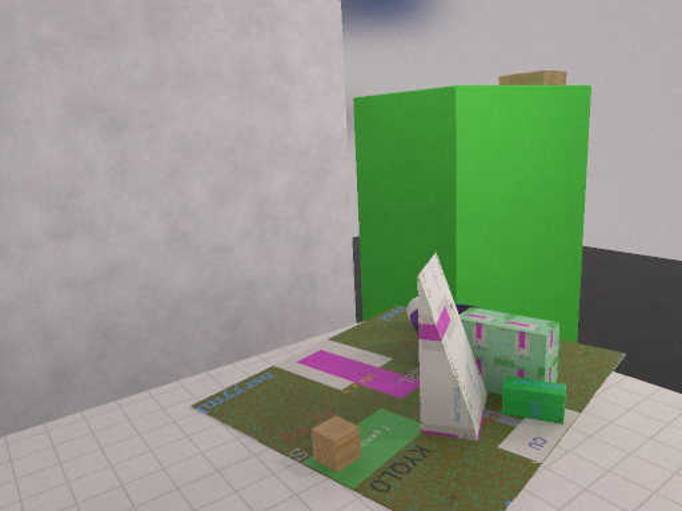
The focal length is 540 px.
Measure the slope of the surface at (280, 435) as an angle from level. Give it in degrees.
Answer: 0
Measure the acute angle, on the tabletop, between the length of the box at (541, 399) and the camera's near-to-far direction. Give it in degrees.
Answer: 65
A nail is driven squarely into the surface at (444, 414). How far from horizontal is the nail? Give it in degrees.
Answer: 0
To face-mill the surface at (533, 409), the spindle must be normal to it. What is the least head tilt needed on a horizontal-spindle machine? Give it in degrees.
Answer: 0
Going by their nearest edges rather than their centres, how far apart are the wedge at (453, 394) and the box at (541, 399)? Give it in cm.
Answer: 2.0
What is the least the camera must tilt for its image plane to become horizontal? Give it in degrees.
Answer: 76
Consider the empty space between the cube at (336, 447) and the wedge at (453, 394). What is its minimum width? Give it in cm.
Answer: 7.9
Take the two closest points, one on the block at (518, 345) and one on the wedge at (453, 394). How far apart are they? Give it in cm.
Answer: 0.6
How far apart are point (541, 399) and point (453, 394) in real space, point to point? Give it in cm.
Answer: 10.8
